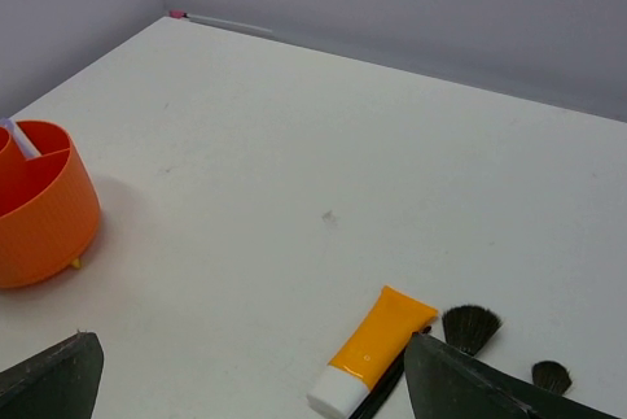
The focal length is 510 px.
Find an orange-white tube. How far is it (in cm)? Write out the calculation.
Position in the image: (397, 317)
Edges: (348, 340), (386, 367)
Apparent span = √((386 - 348)² + (367 - 340)²) = 47 px
Physical span ≈ 3.2 cm
Distance = focal length · physical span / apparent span = 510 · 3.2 / 47 = 34.7 cm
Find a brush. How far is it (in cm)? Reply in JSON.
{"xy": [552, 375], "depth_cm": 33.4}
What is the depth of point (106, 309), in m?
0.440
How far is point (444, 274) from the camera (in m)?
0.410
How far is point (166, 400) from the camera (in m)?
0.376
